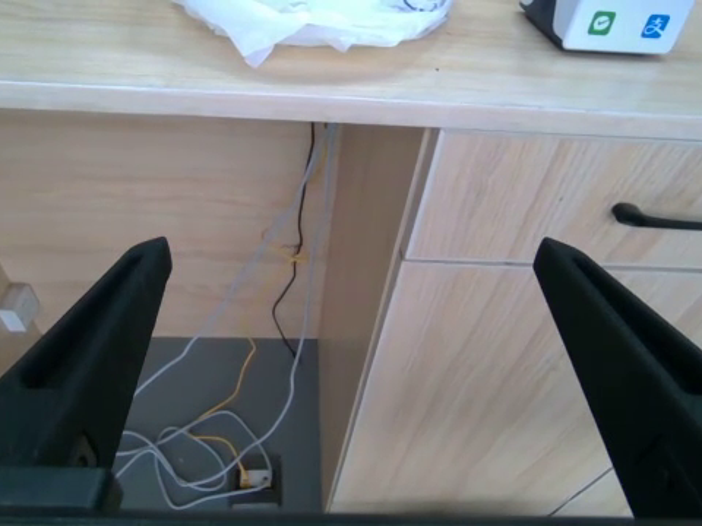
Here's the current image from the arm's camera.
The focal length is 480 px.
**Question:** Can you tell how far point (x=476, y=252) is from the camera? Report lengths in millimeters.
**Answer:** about 440 millimeters

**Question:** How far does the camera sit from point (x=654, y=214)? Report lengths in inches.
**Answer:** about 16.8 inches

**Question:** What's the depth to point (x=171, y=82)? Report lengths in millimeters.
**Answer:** about 316 millimeters

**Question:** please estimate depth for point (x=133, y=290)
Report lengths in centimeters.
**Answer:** about 10.4 centimeters

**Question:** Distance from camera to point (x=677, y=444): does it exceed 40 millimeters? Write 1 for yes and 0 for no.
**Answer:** 1

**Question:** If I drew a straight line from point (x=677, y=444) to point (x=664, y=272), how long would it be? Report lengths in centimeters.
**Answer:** about 46.8 centimeters

